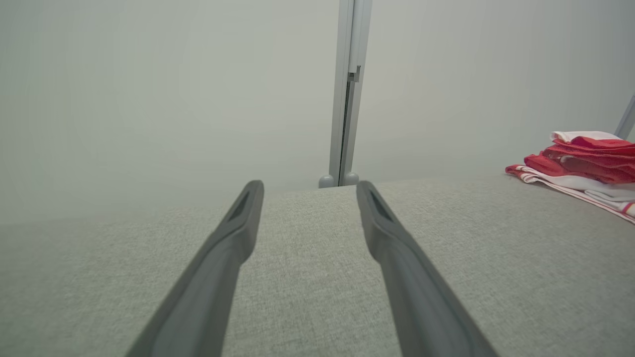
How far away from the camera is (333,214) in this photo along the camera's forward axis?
268 mm

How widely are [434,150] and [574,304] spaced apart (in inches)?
23.03

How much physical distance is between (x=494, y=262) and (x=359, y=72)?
46.6 cm

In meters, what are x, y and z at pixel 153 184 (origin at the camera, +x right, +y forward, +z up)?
(-0.361, 0.535, -0.031)

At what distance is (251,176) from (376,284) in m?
0.454

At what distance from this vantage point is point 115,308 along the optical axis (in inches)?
6.48

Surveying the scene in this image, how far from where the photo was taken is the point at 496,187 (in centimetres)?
30.8

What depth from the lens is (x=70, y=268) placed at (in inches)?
7.86

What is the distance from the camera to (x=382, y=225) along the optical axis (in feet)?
0.255

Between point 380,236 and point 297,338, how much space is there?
0.368 feet

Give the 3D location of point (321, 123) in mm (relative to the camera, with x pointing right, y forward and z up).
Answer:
(13, 575, 111)

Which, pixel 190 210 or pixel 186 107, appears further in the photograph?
pixel 186 107

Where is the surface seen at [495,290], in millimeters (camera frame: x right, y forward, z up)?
(130, 172, -87)

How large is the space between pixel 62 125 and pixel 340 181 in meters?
0.602

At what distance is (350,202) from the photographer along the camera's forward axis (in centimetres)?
29.2

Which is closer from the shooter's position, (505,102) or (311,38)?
(311,38)

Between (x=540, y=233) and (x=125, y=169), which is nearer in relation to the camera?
(x=540, y=233)

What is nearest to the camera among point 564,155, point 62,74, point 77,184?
point 564,155

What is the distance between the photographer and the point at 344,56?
52.4cm

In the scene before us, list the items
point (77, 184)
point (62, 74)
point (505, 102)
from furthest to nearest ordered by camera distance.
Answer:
1. point (505, 102)
2. point (77, 184)
3. point (62, 74)

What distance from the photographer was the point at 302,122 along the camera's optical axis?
56.1cm

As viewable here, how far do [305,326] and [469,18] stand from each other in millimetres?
708

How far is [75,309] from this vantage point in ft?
0.534
